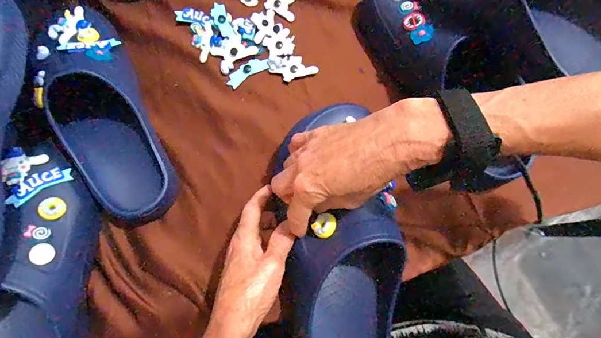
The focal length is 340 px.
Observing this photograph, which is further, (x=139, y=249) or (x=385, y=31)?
(x=385, y=31)

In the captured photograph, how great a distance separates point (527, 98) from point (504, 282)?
956mm

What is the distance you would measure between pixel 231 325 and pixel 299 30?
0.388m

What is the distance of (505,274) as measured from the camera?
1005mm

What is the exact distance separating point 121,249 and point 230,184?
0.484 feet

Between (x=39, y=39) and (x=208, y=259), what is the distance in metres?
0.335

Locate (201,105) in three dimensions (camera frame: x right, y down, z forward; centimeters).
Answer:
(-13.3, -8.5, 44.4)

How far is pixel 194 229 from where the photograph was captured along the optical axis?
40.6 cm

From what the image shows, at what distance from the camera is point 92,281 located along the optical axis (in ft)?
1.259

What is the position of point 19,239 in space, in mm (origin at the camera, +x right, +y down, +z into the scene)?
(-271, 68, 319)

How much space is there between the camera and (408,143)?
24.1 cm

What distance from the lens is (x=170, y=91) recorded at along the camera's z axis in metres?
0.448

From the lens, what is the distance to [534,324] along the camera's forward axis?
96.5 centimetres

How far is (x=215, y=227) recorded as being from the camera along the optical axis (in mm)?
409

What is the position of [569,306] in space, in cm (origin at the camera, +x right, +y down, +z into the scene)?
(72.8, 37.3, 96.2)

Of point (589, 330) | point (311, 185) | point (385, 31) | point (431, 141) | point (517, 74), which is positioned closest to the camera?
point (431, 141)

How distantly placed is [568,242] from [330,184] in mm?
1085

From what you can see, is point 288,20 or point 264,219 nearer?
point 264,219

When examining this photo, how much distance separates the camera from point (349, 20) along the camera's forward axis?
48.4 centimetres

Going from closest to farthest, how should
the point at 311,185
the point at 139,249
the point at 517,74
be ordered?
1. the point at 311,185
2. the point at 517,74
3. the point at 139,249

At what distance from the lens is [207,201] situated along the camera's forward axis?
16.50 inches

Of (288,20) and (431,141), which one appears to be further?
(288,20)

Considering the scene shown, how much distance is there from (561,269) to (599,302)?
0.373ft
